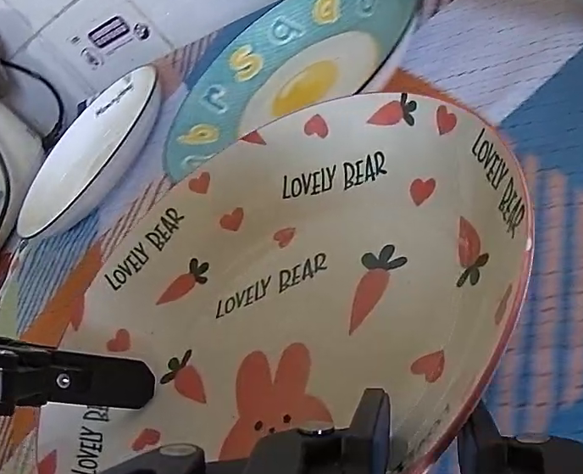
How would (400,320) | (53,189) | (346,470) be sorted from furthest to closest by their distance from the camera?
(53,189)
(400,320)
(346,470)

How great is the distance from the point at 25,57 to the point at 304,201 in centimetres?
63.6

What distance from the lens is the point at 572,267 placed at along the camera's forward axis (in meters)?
0.20

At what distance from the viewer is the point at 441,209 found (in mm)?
180

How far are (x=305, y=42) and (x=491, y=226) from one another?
0.32 m

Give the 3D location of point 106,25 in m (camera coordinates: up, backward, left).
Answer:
(0.229, -0.632, 0.211)

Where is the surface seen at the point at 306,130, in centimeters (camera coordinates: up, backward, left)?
(3.9, -22.6, -0.5)

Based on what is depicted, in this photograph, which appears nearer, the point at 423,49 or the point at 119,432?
the point at 119,432

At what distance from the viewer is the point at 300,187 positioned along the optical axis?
22.6 centimetres

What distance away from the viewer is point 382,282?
183mm

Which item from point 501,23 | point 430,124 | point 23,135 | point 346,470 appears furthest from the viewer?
point 23,135

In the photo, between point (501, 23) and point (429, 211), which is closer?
point (429, 211)

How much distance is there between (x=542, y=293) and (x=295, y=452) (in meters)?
0.14

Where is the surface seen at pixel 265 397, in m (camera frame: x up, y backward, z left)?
(-0.049, -0.186, 0.009)

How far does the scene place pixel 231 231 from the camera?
0.24 metres

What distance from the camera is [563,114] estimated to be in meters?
0.25

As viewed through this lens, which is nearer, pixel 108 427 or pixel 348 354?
pixel 348 354

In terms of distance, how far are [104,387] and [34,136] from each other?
63.6cm

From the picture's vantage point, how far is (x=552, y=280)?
204mm

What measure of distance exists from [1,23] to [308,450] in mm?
743

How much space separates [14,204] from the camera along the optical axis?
679mm

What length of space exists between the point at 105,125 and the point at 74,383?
483 mm

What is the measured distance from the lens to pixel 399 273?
0.18 metres
